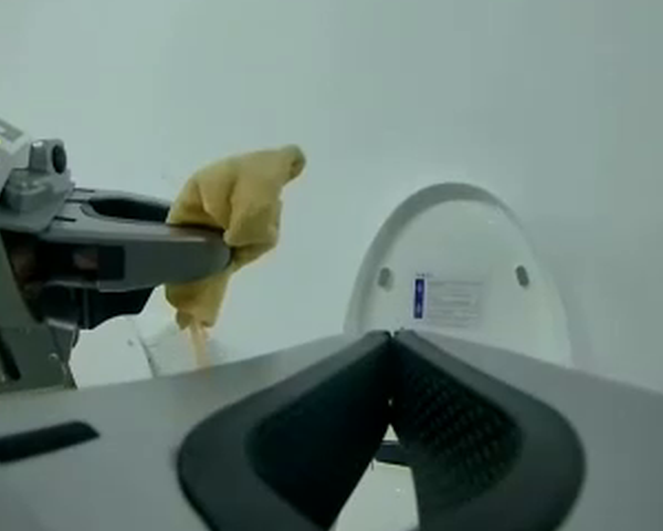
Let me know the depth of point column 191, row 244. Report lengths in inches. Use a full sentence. In camera coordinates, point column 191, row 244 has a depth of 7.5 inches.
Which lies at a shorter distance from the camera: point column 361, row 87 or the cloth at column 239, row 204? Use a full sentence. In the depth comparison of point column 361, row 87 and the cloth at column 239, row 204, the closer one is the cloth at column 239, row 204.
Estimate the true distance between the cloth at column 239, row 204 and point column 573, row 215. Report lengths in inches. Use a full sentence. The cloth at column 239, row 204 and point column 573, row 215 sit about 25.6 inches from each other.
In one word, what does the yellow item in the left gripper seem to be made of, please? Fabric
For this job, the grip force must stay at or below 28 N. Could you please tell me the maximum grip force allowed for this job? 28 N
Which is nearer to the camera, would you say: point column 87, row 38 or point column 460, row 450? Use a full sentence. Comparing how far point column 87, row 38 and point column 460, row 450 are from the camera, the nearer is point column 460, row 450.
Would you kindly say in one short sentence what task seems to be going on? A robot seems to be cleaning a toilet with a yellow cloth.
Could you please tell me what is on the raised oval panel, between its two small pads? A label with a blue strip
